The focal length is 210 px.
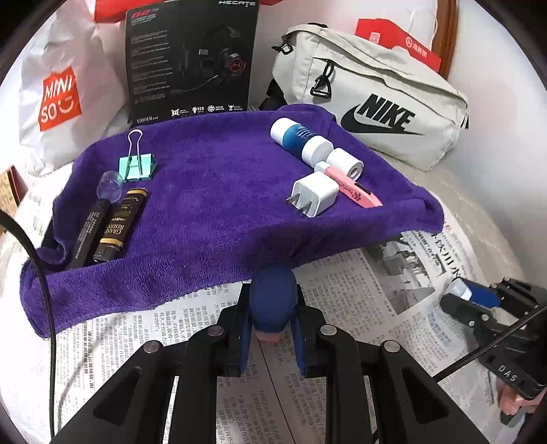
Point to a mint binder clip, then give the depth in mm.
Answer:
(137, 166), 176 mm

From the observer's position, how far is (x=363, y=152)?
21.6 centimetres

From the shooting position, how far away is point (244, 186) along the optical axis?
0.613 feet

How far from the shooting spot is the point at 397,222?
15.5 cm

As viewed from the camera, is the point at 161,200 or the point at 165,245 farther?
the point at 161,200

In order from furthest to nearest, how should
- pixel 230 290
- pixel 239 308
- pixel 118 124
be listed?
pixel 118 124 > pixel 230 290 > pixel 239 308

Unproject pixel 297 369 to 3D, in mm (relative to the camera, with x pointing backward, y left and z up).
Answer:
(-100, -15, -74)

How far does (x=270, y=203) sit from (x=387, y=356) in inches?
5.69

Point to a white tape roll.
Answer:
[345,162]

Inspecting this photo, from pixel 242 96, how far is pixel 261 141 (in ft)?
0.443

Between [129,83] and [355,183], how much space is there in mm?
366

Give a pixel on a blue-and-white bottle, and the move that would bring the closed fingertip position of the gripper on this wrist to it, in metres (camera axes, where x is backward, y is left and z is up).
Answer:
(301, 137), offset (-0.075, -0.034, 0.143)

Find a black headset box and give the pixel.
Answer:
(191, 58)

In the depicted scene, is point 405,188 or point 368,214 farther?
point 405,188

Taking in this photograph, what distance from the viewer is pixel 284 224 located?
11.5 cm

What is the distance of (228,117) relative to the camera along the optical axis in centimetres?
23.3

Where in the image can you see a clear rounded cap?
(109, 184)

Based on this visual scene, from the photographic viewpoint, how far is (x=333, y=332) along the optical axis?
0.074m

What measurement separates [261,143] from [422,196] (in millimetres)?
195

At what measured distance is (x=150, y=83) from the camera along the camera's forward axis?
0.740ft

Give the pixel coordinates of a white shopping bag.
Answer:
(62,92)

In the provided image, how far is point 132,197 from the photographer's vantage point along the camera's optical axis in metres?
0.151

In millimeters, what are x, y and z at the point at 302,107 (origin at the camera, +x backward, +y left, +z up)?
(-269, -49, 196)
